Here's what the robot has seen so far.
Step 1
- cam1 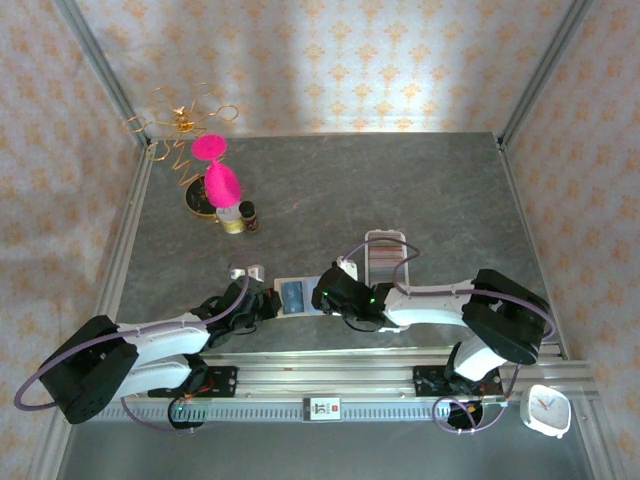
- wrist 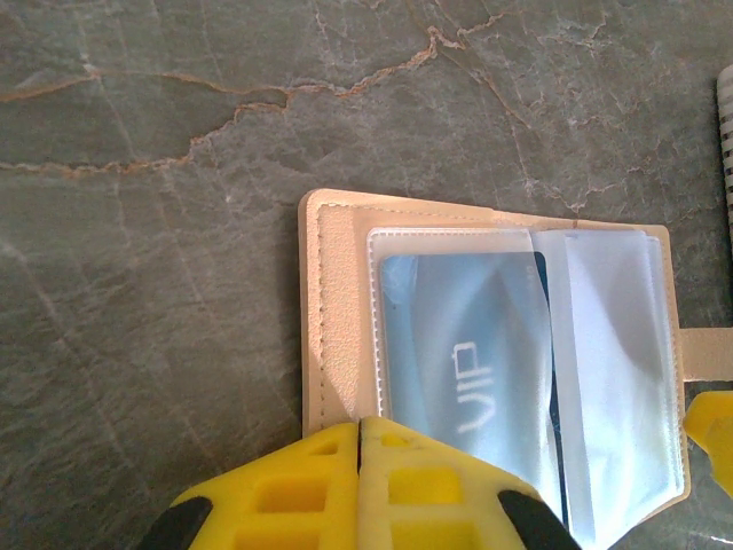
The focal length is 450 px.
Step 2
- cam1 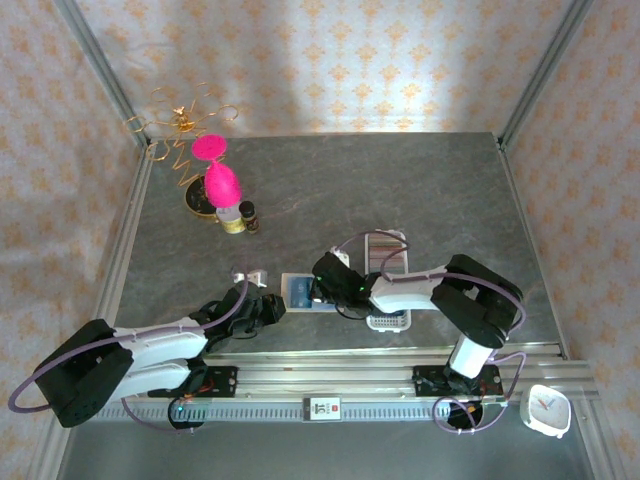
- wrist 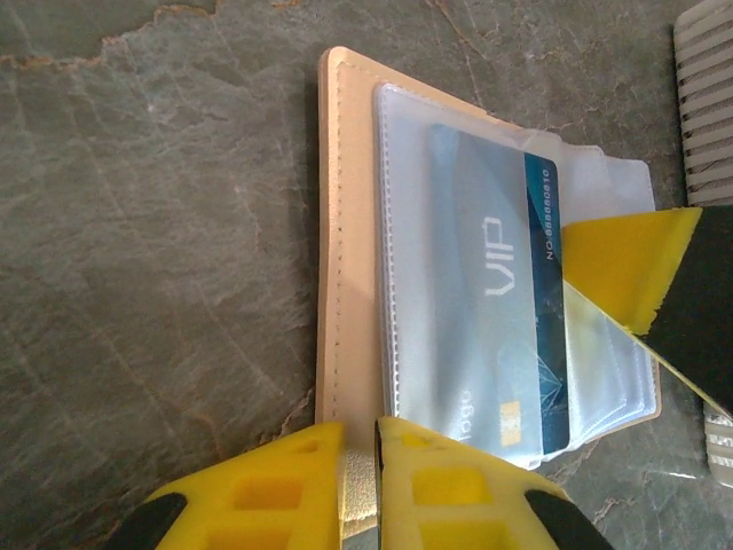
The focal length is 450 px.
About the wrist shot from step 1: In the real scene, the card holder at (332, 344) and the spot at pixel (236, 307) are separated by 2.1 centimeters, point to point.
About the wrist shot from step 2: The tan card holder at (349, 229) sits 9.5 centimeters from the camera.
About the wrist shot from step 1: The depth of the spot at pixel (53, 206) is 7.2 centimeters.
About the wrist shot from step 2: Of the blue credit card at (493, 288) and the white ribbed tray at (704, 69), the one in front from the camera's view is the blue credit card.
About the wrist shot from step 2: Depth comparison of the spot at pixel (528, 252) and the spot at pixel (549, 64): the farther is the spot at pixel (549, 64).
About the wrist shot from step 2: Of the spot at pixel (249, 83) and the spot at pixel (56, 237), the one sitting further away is the spot at pixel (249, 83).
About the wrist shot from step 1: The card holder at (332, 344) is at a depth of 9.2 centimeters.
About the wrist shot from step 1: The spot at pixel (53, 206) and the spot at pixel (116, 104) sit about 2.1 centimeters from each other.
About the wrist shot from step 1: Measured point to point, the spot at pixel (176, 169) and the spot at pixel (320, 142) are 3.3 centimeters apart.
